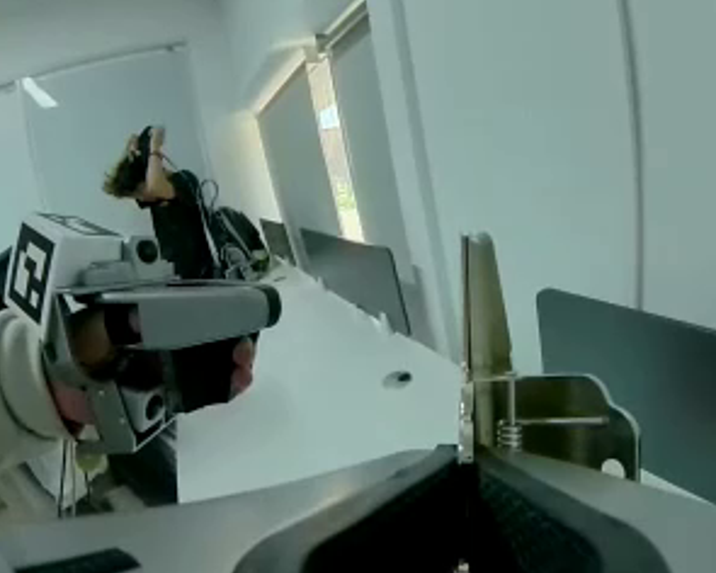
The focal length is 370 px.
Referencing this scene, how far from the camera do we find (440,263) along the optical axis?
83.2 cm

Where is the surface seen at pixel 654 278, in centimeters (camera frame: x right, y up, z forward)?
(39.2, 0.7, 38.5)

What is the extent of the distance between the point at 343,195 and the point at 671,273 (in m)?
1.371

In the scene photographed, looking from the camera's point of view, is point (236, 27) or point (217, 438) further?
point (236, 27)

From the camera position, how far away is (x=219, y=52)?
2340 millimetres

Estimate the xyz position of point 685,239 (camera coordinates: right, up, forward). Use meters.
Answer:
(0.395, 0.056, 0.329)

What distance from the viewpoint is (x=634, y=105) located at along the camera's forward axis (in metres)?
0.331

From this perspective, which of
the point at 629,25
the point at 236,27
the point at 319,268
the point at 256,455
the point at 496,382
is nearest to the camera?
the point at 496,382

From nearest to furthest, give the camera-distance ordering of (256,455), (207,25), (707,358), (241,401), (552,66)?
(707,358), (552,66), (256,455), (241,401), (207,25)

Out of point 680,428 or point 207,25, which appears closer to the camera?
point 680,428

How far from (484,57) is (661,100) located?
31.4 cm

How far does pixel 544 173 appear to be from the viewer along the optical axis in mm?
497

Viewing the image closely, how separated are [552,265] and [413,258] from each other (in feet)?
1.319

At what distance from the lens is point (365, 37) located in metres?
1.107

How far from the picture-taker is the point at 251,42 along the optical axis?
1.707m

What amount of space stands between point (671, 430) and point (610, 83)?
451 millimetres

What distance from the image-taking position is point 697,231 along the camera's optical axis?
0.312 meters

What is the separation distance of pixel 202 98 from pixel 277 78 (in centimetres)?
91.0

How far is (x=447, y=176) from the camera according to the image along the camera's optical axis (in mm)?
711

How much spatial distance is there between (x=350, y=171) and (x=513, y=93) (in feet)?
3.448

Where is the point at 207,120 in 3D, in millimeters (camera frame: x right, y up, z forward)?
(-1089, 1124, 2445)

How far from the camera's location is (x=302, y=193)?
81.56 inches

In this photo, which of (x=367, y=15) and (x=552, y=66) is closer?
(x=552, y=66)
